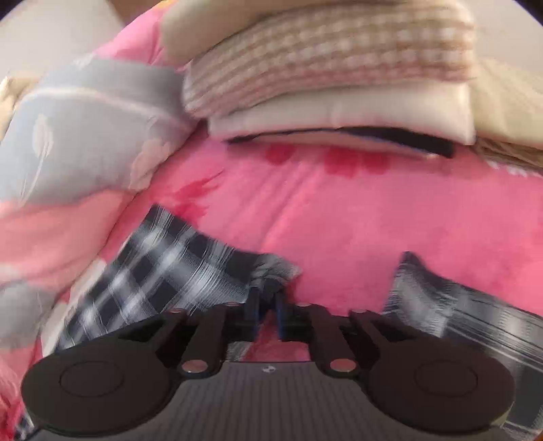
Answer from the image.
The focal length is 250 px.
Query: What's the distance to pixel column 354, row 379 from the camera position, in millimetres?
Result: Somewhere near 54 mm.
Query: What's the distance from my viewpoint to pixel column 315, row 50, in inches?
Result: The camera is 5.7 in from pixel column 315, row 50.
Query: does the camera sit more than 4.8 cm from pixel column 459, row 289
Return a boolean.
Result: true
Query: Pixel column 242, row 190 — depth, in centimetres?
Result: Close to 27.3 cm.
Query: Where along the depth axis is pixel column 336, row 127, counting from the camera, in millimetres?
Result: Approximately 208 mm.
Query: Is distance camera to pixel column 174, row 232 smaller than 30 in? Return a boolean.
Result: true
